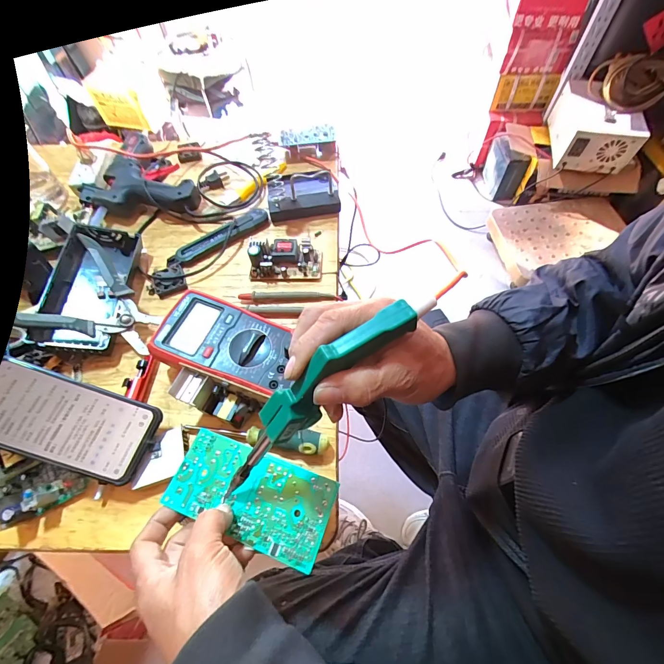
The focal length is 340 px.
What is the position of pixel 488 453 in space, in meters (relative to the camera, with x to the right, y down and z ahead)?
(0.189, 0.146, 0.415)

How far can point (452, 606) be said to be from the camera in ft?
1.168

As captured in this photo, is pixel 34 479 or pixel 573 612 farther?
pixel 34 479

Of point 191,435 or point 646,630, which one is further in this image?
point 191,435

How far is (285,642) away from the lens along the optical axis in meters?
0.223

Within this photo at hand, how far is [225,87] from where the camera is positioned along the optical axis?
1053 mm

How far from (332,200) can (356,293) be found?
63.3 centimetres

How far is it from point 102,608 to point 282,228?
71.1 cm

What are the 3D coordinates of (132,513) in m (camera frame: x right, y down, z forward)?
(-0.197, 0.179, 0.340)

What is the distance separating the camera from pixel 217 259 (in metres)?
0.496

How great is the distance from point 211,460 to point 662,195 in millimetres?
1453

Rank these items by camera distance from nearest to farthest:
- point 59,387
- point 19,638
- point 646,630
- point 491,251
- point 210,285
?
1. point 646,630
2. point 59,387
3. point 210,285
4. point 19,638
5. point 491,251

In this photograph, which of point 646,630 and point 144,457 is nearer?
point 646,630

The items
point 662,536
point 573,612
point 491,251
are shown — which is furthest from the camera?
point 491,251

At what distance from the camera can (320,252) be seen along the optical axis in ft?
1.647

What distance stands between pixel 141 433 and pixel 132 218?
14.16 inches

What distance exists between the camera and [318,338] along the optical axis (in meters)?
0.225

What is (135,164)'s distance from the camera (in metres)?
0.540

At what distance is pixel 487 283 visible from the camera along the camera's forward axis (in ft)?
3.794

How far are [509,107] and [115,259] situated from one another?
1.428 m

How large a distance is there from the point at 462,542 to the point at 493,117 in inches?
54.78

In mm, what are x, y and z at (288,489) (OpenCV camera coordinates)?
(-39, 141, 307)

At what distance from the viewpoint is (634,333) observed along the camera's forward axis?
0.254 meters
